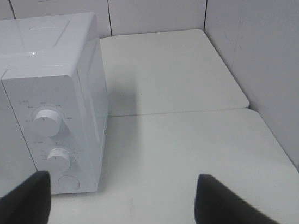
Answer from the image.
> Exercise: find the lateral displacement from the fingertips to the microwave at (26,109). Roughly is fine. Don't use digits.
left: thirteen centimetres
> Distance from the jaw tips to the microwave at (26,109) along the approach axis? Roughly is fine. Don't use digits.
twenty-six centimetres
